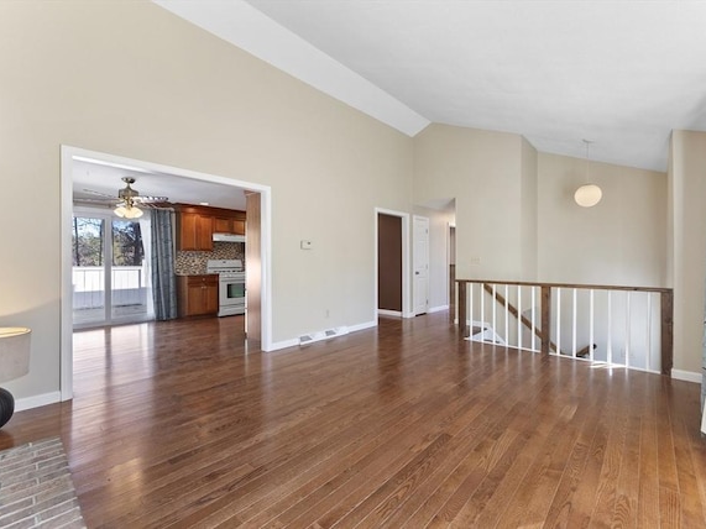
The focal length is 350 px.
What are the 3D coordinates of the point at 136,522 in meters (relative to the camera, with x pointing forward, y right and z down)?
(1.63, -0.97, 1.16)

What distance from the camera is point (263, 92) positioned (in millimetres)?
4504

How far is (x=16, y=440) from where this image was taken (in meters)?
2.42

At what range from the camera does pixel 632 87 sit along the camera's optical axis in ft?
9.38

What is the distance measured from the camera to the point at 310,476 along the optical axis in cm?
194

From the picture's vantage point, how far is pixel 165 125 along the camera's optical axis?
143 inches

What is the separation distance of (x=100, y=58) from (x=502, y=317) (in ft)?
20.3

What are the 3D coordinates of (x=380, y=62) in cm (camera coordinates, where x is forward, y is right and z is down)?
(425, 34, -246)

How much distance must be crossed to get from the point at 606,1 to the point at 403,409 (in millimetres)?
3069

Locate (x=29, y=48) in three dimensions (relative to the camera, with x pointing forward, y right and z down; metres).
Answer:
(2.91, -2.56, -1.71)

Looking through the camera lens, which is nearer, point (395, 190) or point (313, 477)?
point (313, 477)

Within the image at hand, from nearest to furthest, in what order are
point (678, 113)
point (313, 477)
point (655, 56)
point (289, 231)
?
point (313, 477), point (655, 56), point (678, 113), point (289, 231)

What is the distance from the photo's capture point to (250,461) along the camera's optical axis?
2.09 m

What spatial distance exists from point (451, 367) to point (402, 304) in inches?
128

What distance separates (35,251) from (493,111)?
528 centimetres

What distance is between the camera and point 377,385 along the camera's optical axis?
3322 millimetres

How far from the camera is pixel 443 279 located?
8.08 meters

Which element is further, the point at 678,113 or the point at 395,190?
the point at 395,190

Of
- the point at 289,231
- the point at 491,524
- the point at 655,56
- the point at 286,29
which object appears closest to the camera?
the point at 491,524

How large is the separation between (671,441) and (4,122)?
5292 millimetres

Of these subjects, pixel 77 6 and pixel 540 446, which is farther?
pixel 77 6

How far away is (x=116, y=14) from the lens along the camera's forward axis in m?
3.31

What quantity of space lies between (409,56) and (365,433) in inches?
148
